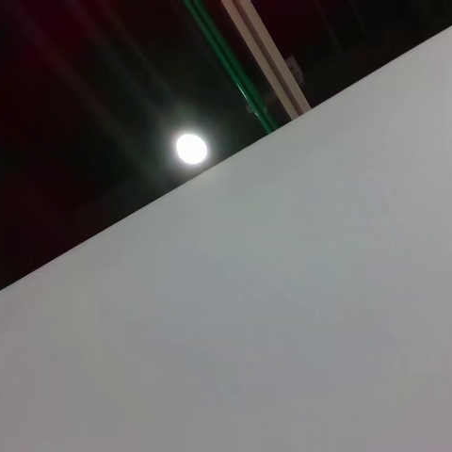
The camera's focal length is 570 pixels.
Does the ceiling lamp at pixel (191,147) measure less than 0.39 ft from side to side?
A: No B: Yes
A
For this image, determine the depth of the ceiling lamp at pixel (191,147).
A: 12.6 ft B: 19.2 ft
A
